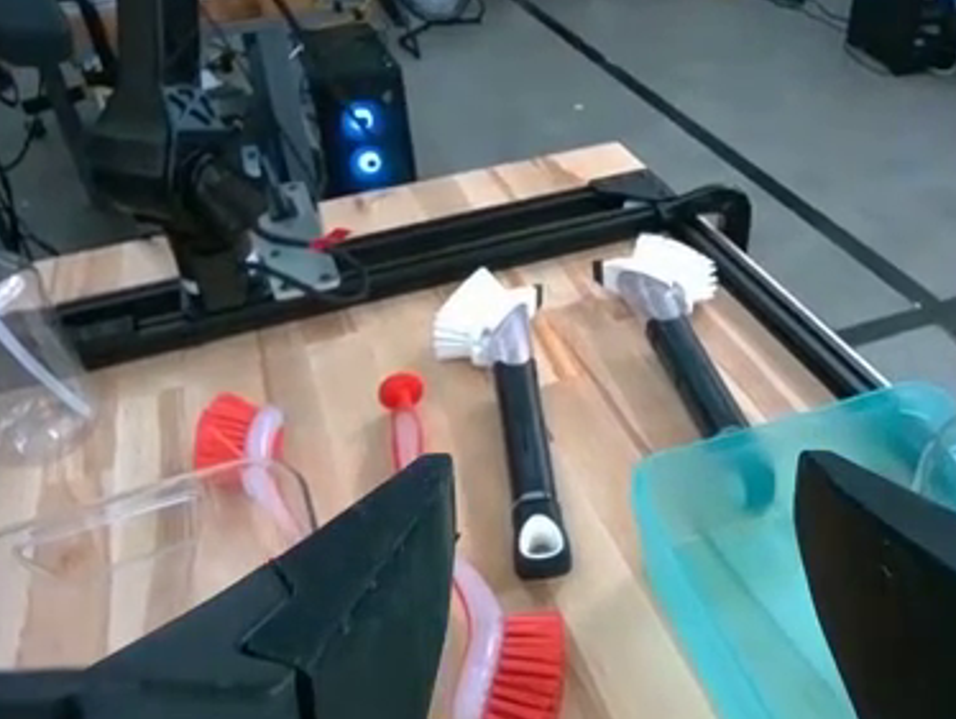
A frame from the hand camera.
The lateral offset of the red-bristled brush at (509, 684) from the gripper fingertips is 3.6 centimeters to the left.
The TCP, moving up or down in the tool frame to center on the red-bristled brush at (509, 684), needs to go 21.2 centimeters down.
